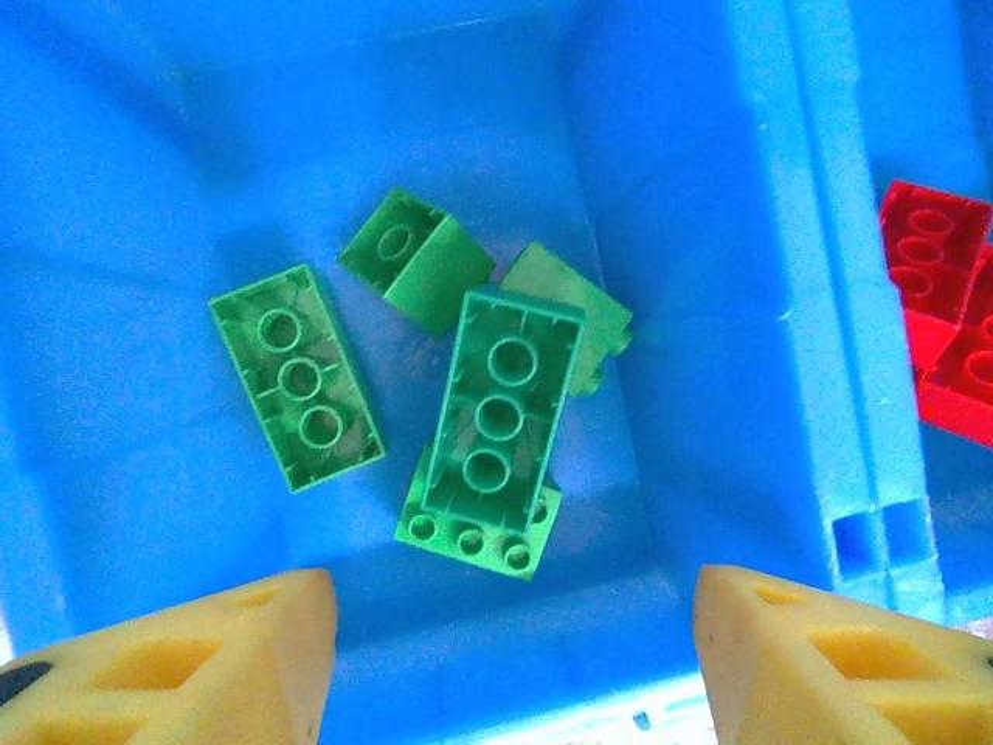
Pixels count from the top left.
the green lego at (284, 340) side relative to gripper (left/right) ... Left
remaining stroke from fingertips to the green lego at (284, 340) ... 10.5 cm
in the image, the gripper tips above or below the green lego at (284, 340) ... Below
